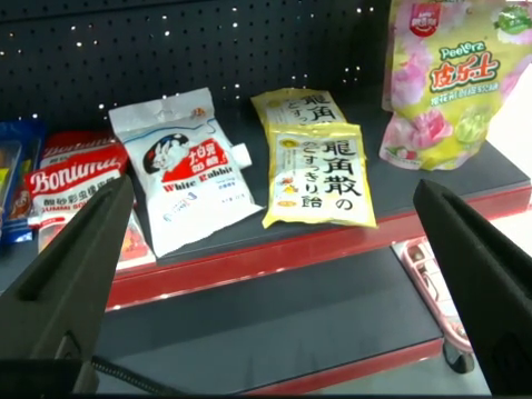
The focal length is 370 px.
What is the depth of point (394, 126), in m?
0.484
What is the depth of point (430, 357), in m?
0.816
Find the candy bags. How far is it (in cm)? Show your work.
Position in the image: (322, 167)
Edge pixels: (269, 175), (366, 174)
Apparent size = √((366 - 269)² + (175 - 174)²) = 97 px
Physical size ≈ 12.3 cm
Distance = focal length · physical size / apparent size = 370 · 12.3 / 97 = 46.9 cm
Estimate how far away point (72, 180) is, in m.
0.429
